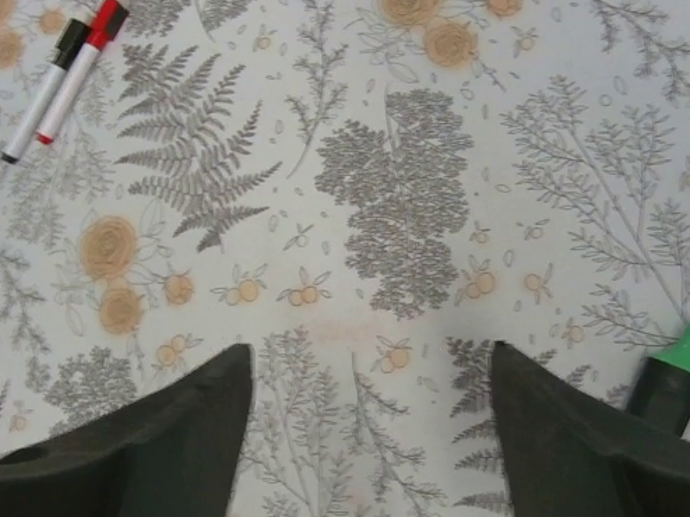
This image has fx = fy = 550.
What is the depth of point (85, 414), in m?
0.318
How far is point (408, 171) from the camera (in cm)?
30.7
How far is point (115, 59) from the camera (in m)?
0.358
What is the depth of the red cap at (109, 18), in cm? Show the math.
Actual size ≈ 3.2 cm
Edges: (96, 46), (118, 1)
Apparent size = √((118 − 96)² + (46 − 1)²) = 50 px
Depth = focal length × actual size ÷ apparent size = 550 × 3.2 ÷ 50 = 35.2 cm
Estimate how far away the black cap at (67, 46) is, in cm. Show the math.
Actual size ≈ 3.3 cm
Edges: (56, 65), (82, 22)
Apparent size = √((82 − 56)² + (65 − 22)²) = 50 px
Depth = focal length × actual size ÷ apparent size = 550 × 3.3 ÷ 50 = 36.3 cm
